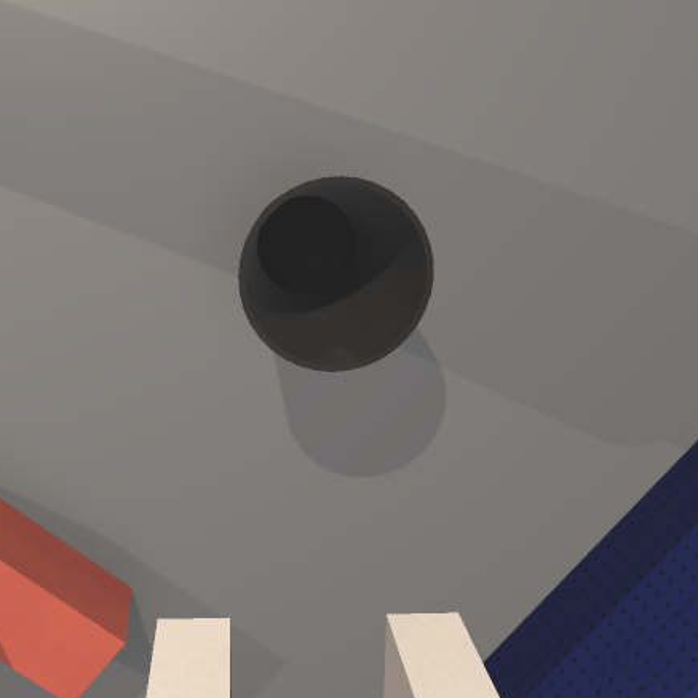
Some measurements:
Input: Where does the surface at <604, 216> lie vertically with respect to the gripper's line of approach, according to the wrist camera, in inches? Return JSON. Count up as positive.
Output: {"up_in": 1.2}
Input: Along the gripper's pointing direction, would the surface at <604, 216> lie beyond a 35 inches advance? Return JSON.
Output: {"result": false}
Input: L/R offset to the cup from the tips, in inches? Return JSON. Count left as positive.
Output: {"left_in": -1.9}
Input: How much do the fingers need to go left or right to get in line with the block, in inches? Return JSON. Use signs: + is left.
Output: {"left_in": 5.0}
